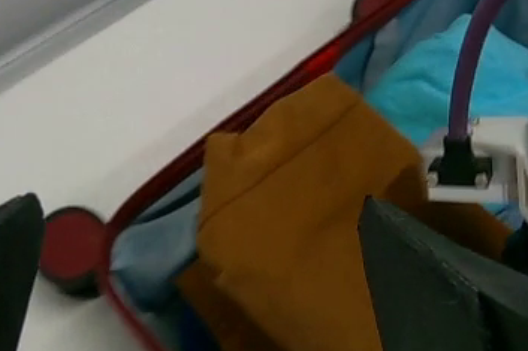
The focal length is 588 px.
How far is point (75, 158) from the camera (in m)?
0.469
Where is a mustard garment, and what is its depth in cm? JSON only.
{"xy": [295, 214], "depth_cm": 27.0}
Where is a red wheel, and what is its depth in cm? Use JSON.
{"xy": [71, 247], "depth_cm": 37.7}
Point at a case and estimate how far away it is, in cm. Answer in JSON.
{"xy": [394, 38], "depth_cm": 44.3}
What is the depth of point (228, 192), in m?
0.269
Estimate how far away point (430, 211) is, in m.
0.294
